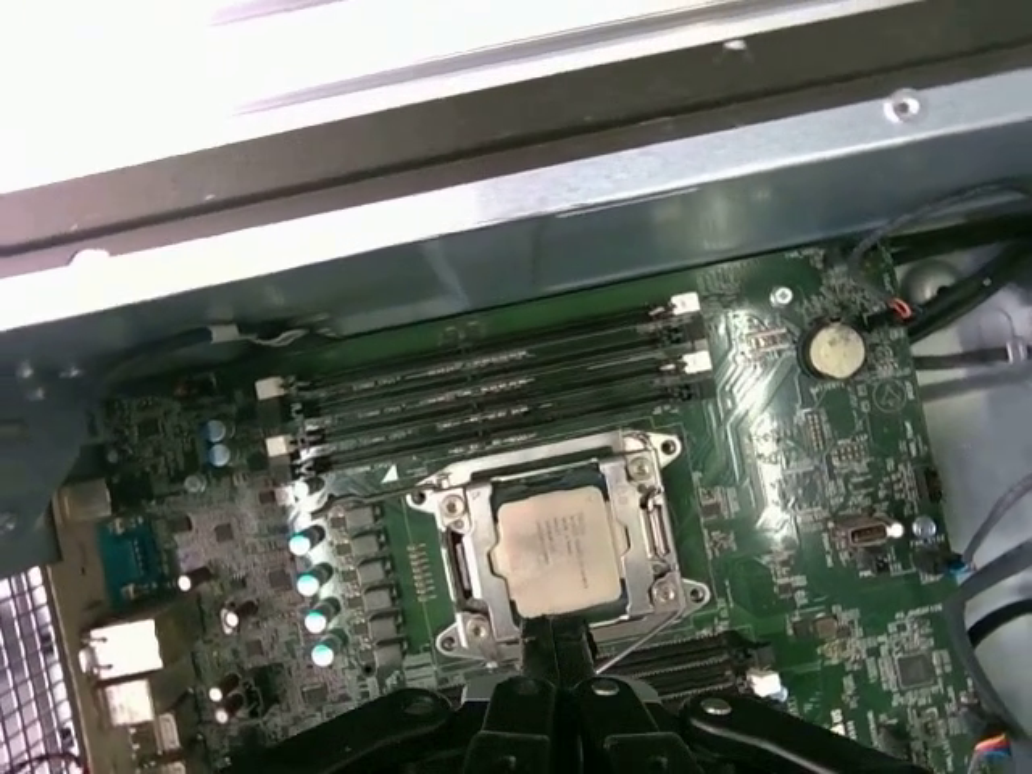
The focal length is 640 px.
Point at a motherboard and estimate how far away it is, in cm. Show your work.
Location: (682, 460)
Edge pixels: (198, 613), (939, 501)
Size in pixels = sqrt((939 - 198)^2 + (613 - 501)^2) = 749 px
Actual size ≈ 27.7 cm
Depth = focal length * actual size / size in pixels = 640 * 27.7 / 749 = 23.7 cm
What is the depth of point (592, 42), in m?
0.257
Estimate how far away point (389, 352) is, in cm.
23.6
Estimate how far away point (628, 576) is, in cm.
22.9
